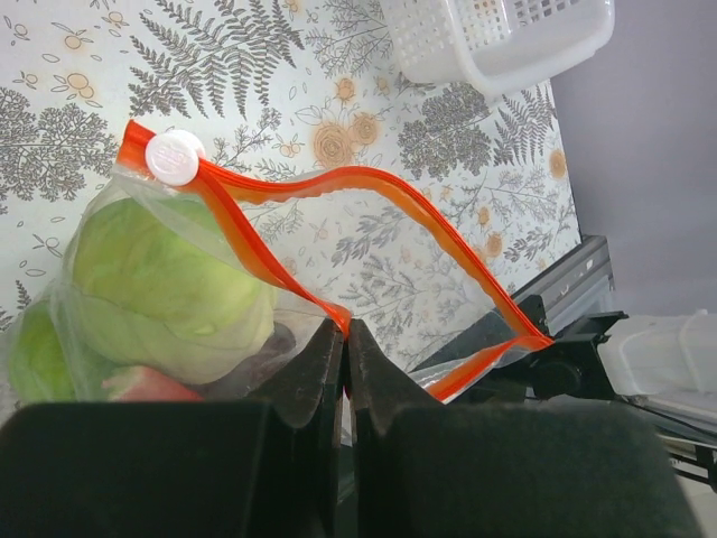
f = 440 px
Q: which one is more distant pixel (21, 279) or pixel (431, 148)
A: Pixel (431, 148)
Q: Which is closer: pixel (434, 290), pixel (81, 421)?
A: Pixel (81, 421)
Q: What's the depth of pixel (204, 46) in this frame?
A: 12.7 inches
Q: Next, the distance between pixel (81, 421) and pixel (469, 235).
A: 19.4 inches
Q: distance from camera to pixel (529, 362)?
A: 18.0 inches
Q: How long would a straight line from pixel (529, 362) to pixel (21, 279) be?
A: 17.4 inches
